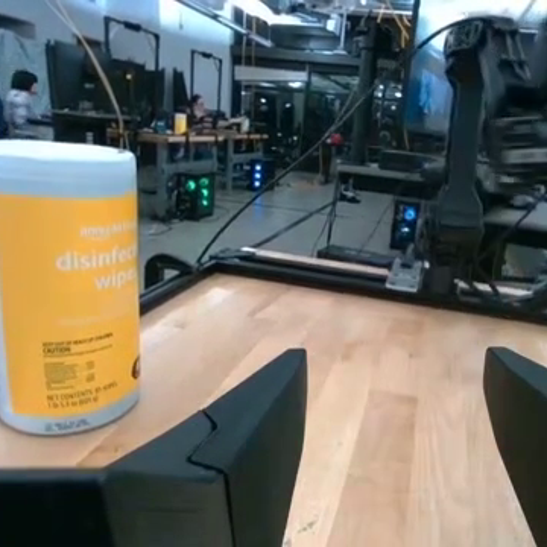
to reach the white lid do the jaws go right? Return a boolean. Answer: false
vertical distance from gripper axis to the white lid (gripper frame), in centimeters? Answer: Offset is 1.5 cm up.
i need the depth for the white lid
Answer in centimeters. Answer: About 31.9 cm.
